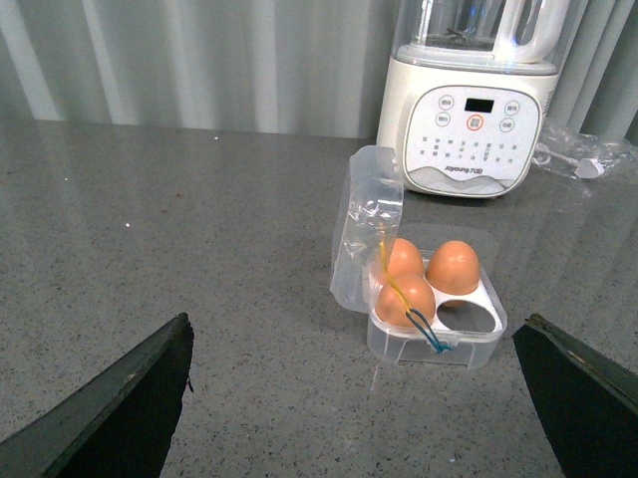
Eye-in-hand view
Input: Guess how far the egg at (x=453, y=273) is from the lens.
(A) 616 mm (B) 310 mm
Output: (B) 310 mm
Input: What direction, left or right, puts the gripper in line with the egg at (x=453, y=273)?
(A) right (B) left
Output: (A) right
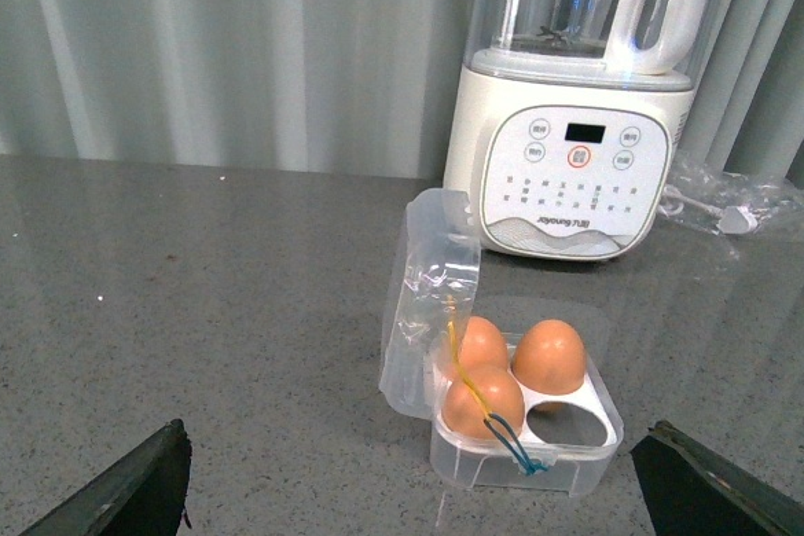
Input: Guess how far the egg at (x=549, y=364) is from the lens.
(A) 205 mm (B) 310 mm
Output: (B) 310 mm
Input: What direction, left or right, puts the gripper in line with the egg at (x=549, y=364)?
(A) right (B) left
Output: (A) right
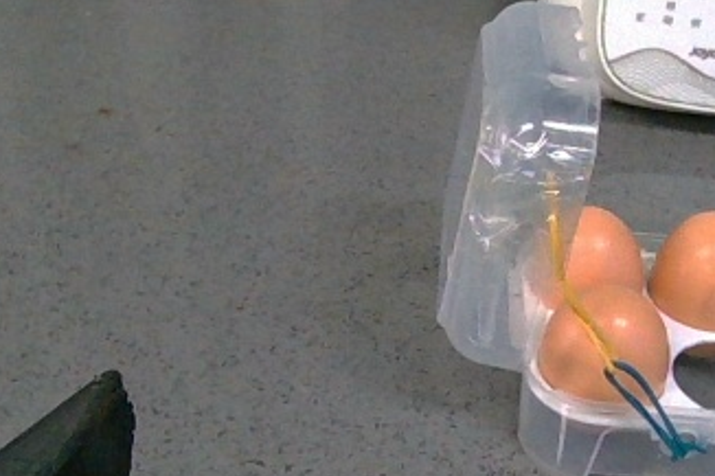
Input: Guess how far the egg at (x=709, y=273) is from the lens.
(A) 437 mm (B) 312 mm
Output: (B) 312 mm
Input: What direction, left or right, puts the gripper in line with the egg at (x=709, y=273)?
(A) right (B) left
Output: (A) right
